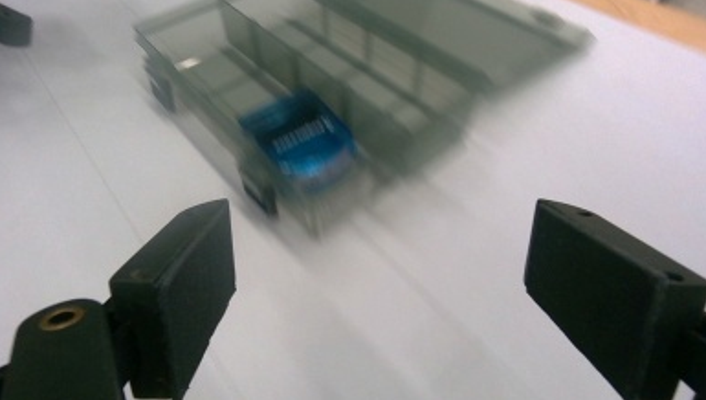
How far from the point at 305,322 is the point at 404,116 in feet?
0.495

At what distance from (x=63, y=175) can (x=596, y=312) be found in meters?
0.277

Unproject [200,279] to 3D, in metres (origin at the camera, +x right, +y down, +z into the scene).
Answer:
(-0.030, 0.016, 0.078)

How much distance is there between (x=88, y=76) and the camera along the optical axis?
11.63 inches

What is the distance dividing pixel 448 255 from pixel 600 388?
0.084m

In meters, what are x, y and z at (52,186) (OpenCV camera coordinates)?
(-0.180, -0.008, 0.232)

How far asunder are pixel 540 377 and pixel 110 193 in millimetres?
244

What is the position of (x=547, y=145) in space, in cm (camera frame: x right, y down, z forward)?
(12.1, -3.4, 25.2)

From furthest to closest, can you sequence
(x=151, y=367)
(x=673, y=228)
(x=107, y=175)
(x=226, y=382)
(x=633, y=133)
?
(x=633, y=133), (x=107, y=175), (x=673, y=228), (x=226, y=382), (x=151, y=367)

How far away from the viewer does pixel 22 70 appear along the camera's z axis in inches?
11.73

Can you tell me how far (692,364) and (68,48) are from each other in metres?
0.408

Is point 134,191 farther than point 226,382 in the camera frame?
Yes

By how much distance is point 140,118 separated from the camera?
26.8 centimetres

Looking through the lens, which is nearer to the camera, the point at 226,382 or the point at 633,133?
the point at 226,382

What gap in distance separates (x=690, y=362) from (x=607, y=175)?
0.659ft

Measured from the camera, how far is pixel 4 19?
226 millimetres

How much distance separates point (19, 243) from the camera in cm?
20.8

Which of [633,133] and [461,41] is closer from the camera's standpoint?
[633,133]

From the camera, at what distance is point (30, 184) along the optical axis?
232 millimetres

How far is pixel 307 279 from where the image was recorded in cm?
19.7

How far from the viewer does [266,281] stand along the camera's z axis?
197 millimetres

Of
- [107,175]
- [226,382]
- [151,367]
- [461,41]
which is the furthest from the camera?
[461,41]

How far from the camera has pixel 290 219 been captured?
21.6 cm
